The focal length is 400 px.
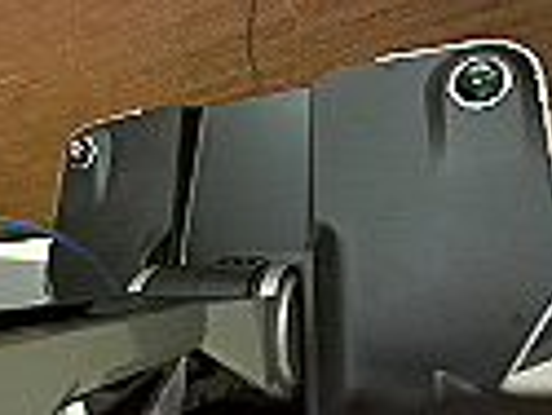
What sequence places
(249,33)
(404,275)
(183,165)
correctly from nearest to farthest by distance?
1. (404,275)
2. (183,165)
3. (249,33)

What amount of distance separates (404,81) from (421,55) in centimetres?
3.4

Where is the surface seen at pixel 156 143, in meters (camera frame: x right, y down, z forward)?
(-0.169, -0.091, 0.555)

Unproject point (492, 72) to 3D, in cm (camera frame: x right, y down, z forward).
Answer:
(21.0, -13.2, 40.3)

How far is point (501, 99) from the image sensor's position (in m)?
0.406

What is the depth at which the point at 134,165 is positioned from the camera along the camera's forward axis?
562mm

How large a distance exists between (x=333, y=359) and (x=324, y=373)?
16mm

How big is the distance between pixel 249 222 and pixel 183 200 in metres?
0.102

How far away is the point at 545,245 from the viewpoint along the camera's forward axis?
14.66 inches

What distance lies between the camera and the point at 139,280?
40.8 cm

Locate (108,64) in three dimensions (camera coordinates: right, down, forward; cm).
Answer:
(-41.6, -35.7, 96.6)

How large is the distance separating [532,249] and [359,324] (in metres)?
0.170

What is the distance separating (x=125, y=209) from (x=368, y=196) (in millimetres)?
333

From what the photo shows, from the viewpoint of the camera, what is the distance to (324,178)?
450 mm

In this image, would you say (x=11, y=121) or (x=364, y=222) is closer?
(x=364, y=222)

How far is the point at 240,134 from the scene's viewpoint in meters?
0.555

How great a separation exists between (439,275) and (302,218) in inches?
6.21

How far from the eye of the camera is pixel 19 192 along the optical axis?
3.538 feet

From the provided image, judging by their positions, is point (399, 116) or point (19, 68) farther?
point (19, 68)

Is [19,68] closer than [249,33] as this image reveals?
No

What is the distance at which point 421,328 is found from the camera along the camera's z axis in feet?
1.301

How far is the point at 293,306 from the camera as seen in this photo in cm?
36.1

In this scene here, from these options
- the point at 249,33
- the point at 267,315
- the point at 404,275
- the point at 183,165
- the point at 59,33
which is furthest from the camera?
the point at 59,33
